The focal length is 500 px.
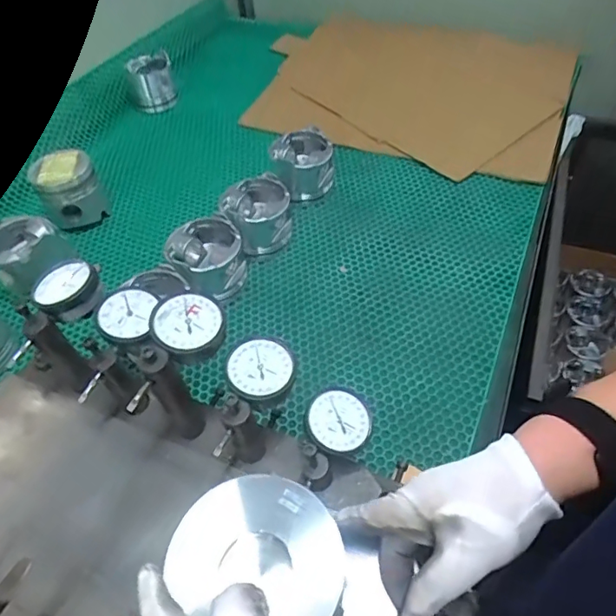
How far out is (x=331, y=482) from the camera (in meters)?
0.41

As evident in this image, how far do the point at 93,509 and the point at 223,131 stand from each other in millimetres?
854

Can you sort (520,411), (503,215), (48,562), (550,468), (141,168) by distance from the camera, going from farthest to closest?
1. (141,168)
2. (503,215)
3. (520,411)
4. (48,562)
5. (550,468)

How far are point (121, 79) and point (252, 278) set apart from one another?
0.63m

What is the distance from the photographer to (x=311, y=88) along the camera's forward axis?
1.26 m

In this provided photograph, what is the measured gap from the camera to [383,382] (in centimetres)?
62.4

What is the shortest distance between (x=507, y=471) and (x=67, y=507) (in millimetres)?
340

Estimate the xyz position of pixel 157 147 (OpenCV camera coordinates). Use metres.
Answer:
(-0.319, -0.342, 1.063)

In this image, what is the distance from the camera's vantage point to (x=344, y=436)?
1.302 feet

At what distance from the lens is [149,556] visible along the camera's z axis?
0.38 m

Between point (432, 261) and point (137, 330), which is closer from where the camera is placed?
point (137, 330)

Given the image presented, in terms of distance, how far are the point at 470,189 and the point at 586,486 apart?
28.94 inches

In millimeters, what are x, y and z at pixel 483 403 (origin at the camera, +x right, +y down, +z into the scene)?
(209, 113, 595)

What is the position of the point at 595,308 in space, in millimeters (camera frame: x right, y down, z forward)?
(942, 1, 1640)

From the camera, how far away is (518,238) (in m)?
0.84

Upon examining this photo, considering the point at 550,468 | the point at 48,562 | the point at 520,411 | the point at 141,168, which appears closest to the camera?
the point at 550,468

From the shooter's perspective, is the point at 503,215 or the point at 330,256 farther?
the point at 503,215

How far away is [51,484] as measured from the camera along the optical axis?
1.378ft

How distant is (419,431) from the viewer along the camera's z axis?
22.69 inches

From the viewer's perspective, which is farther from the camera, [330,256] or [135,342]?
[330,256]

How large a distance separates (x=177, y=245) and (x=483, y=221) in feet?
1.72

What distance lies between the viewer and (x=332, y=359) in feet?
2.13

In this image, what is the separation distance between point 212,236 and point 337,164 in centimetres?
32.9
